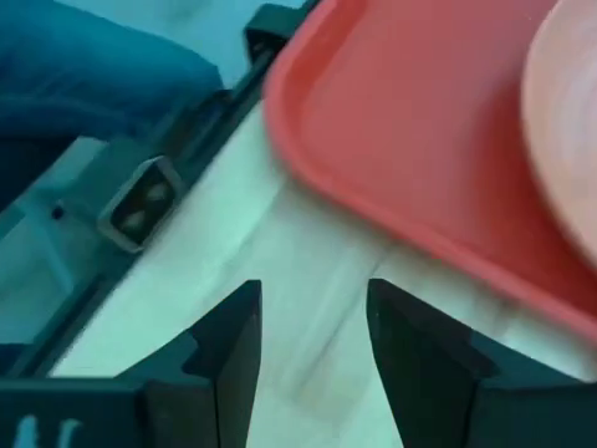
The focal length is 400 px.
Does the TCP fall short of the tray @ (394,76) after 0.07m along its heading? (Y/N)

Y

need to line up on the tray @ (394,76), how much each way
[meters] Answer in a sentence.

Pointing the fingers straight at the tray @ (394,76) calls for a shift of 0.064m to the right and 0.055m up.

